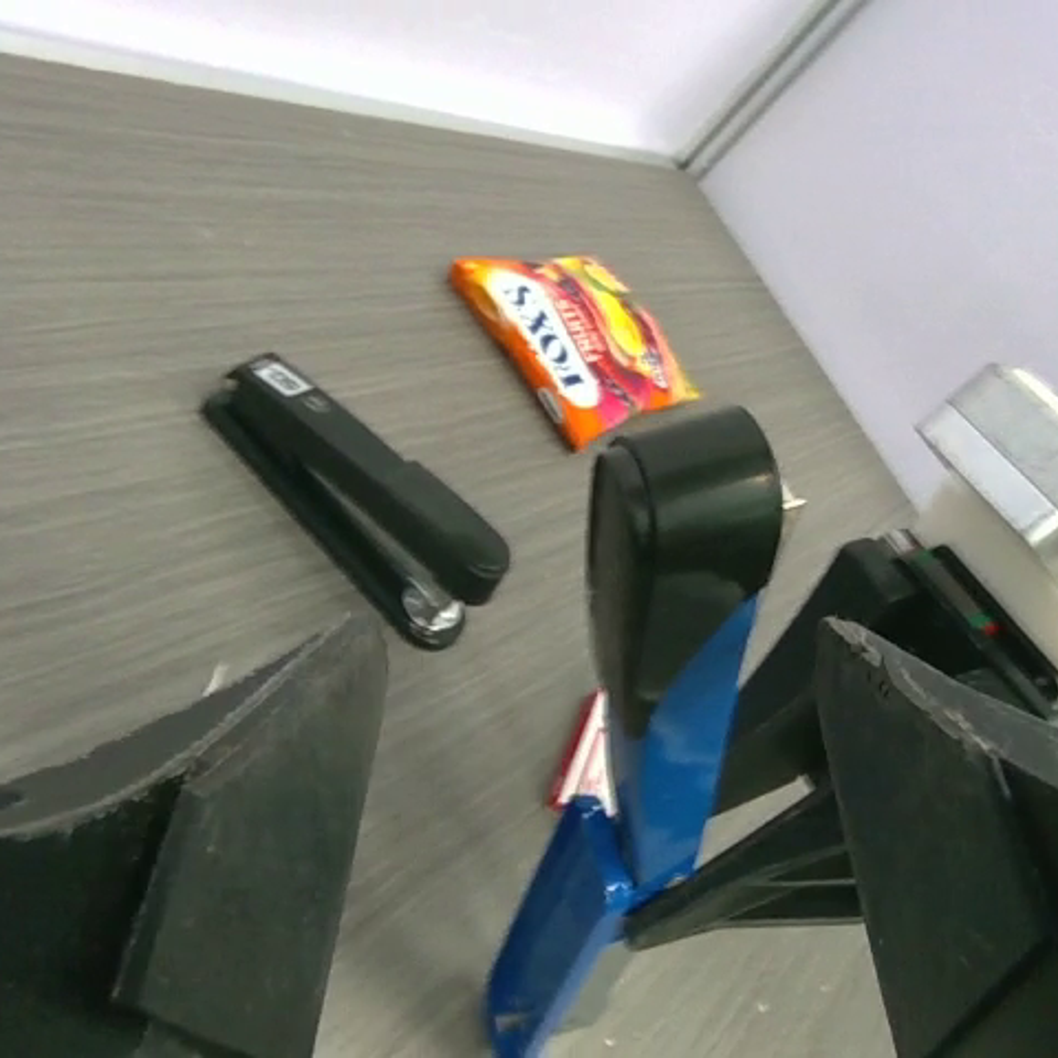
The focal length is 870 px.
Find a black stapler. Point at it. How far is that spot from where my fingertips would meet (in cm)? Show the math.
Where the fingertips would meet: at (597, 639), depth ≈ 14.9 cm
Black stapler: at (402, 534), depth ≈ 36.1 cm
Ahead = object depth - fingertip depth = 36.1 - 14.9 = 21.2 cm
Right of the fingertips ≈ -8.6 cm
Down from the fingertips ≈ -1.8 cm
Distance = √(ahead² + right² + down²) = √(21.2² + (-8.6)² + (-1.8)²) = 22.9 cm
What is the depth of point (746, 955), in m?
0.419
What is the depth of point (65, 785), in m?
0.078
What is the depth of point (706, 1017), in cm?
38.8
